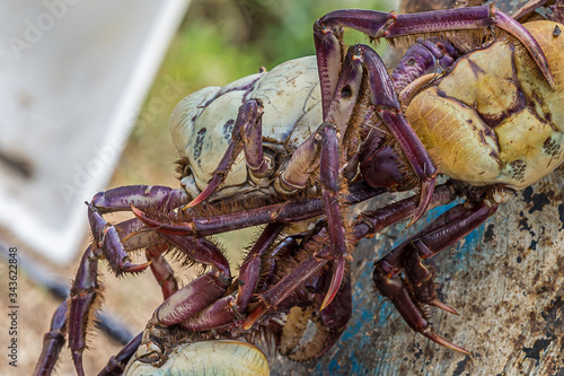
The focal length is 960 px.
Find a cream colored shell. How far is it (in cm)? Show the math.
Location: (223, 107)
Endpoints: (176, 149), (318, 84)
Span in the image = √((318 - 176)² + (149 - 84)²) = 156 px
Actual span ≈ 6.5 cm
Depth = focal length × actual span / span in the image = 960 × 6.5 / 156 = 40.0 cm
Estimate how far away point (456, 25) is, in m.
0.341
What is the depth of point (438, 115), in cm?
36.0
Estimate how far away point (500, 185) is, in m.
0.370
